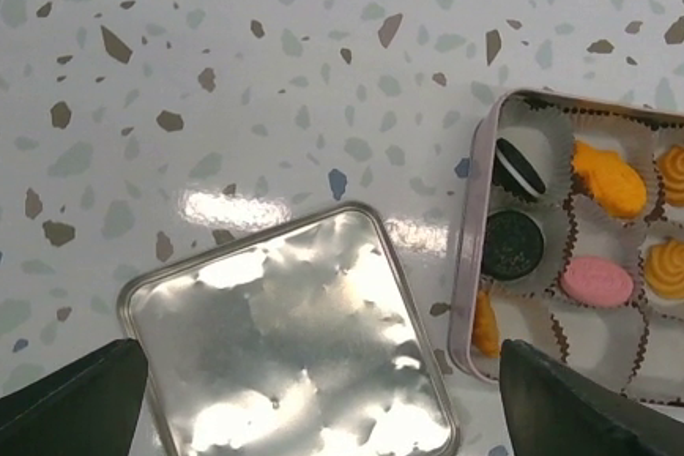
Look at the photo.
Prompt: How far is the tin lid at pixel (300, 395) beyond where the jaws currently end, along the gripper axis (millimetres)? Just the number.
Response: 119

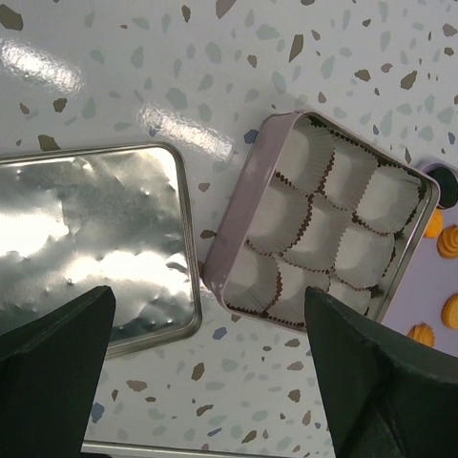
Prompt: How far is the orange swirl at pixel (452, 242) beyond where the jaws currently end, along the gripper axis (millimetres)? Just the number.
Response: 202

